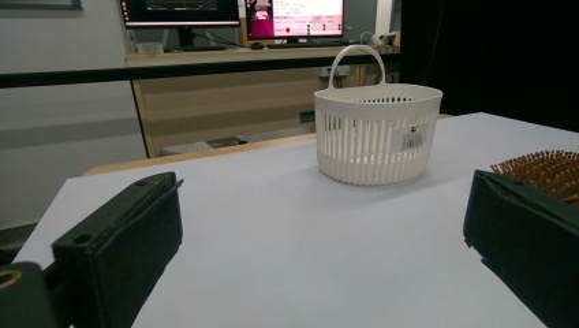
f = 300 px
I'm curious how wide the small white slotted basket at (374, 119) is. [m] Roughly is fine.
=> The small white slotted basket at (374, 119): about 0.14 metres.
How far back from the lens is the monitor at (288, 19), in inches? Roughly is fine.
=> The depth is 70 inches.
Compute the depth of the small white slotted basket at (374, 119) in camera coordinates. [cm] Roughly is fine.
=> Around 31 centimetres.
